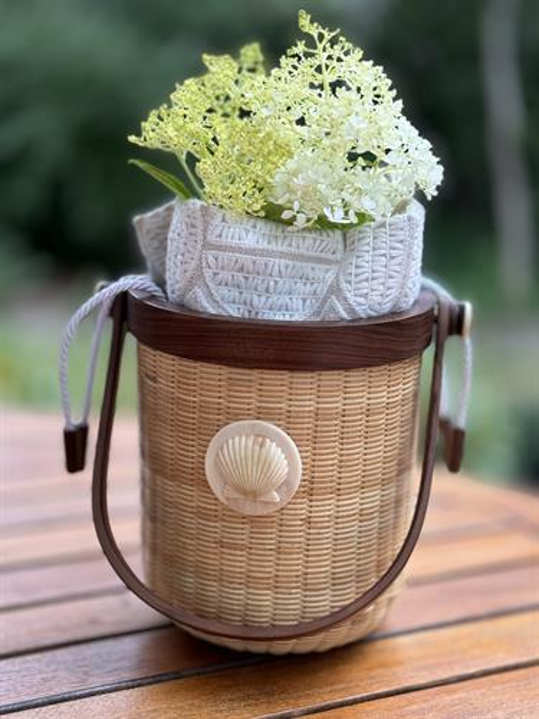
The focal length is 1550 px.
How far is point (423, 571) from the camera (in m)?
1.00
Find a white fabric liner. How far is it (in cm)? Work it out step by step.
Position in the image: (280, 263)
Endpoints: (143, 252), (418, 272)
Size in pixels = √((418 − 143)² + (272 − 252)²) = 276 px
Physical size ≈ 14.4 cm
Depth = focal length × physical size / size in pixels = 1550 × 14.4 / 276 = 80.9 cm
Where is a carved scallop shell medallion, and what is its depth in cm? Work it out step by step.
Position in the image: (253, 466)
Endpoints: (213, 437), (292, 495)
Size in pixels = √((292 − 213)² + (495 − 437)²) = 98 px
Physical size ≈ 5.0 cm
Depth = focal length × physical size / size in pixels = 1550 × 5.0 / 98 = 79.1 cm
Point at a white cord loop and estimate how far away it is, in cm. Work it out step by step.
Position in the image: (98, 334)
Endpoints: (65, 427), (128, 275)
Size in pixels = √((128 − 65)² + (427 − 275)²) = 165 px
Physical size ≈ 8.9 cm
Depth = focal length × physical size / size in pixels = 1550 × 8.9 / 165 = 83.6 cm
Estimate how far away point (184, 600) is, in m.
0.85
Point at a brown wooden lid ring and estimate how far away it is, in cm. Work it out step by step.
Position in the image: (282, 337)
Endpoints: (130, 331), (429, 342)
Size in pixels = √((429 − 130)² + (342 − 331)²) = 299 px
Physical size ≈ 15.3 cm
Depth = focal length × physical size / size in pixels = 1550 × 15.3 / 299 = 79.3 cm
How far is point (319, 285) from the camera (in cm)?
80.3
